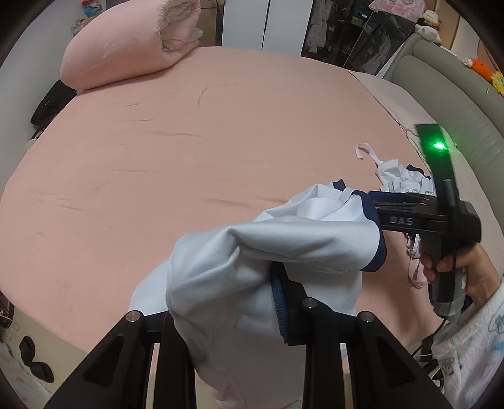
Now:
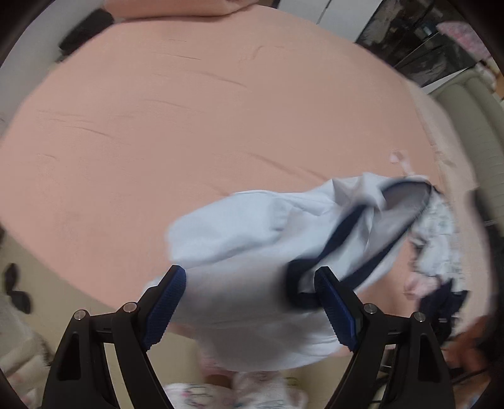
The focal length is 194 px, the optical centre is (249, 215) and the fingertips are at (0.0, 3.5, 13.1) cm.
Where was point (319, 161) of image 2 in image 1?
[278, 184]
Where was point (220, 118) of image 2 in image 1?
[178, 172]
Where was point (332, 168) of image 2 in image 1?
[294, 186]
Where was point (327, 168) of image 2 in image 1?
[288, 189]
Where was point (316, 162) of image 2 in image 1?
[275, 186]
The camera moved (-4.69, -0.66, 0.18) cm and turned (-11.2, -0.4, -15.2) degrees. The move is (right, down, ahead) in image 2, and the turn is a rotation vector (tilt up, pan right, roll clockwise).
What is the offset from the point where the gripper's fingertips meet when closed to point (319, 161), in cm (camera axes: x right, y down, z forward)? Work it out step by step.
Same point in image 1: (278, 184)
Lens distortion: too large to triangulate
Estimated depth: about 31.0 cm
Right of the camera: about 12.0 cm
Down from the camera: about -9.3 cm
Offset = (right, down, depth) - fingertips = (12.0, -9.3, 31.0) - (0.0, 3.5, 13.1) = (12.0, -12.8, 17.9) cm
Between the fingers? no
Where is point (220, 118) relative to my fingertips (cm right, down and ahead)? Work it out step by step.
Same point in image 1: (178, 172)
Lens distortion: too large to triangulate
Estimated depth: about 29.5 cm
Right of the camera: about -4.9 cm
Down from the camera: about -16.3 cm
Offset = (right, down, depth) - fingertips = (-4.9, -16.3, 29.5) - (0.0, 3.5, 13.1) = (-4.9, -19.8, 16.4) cm
Between the fingers? no
